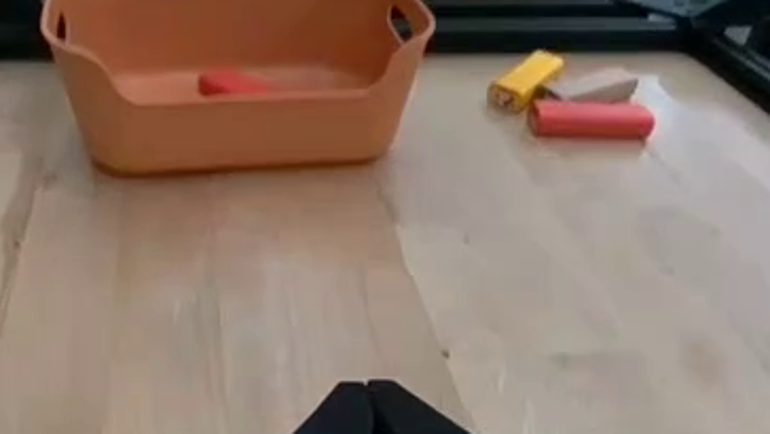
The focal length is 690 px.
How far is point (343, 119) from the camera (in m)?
0.367
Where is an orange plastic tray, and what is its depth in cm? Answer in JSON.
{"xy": [280, 17], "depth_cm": 45.0}
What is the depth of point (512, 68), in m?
0.509
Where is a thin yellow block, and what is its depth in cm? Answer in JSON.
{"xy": [515, 89], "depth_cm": 45.1}
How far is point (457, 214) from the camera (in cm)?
36.8
